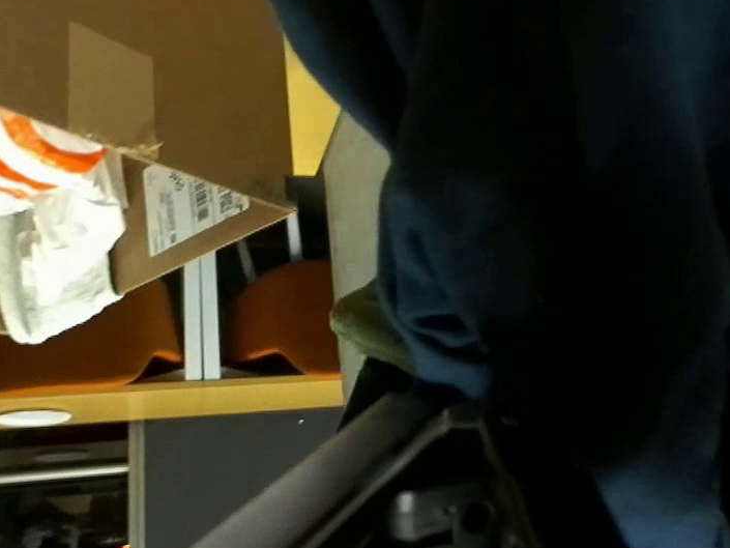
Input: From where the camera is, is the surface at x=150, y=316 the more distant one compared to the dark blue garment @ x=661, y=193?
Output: Yes
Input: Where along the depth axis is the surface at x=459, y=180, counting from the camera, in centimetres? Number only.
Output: 13.6
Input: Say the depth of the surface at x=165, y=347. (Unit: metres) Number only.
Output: 2.444
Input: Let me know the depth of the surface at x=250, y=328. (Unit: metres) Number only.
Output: 2.362
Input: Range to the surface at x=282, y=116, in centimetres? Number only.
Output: 72.2
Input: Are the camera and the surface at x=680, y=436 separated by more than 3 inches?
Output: Yes
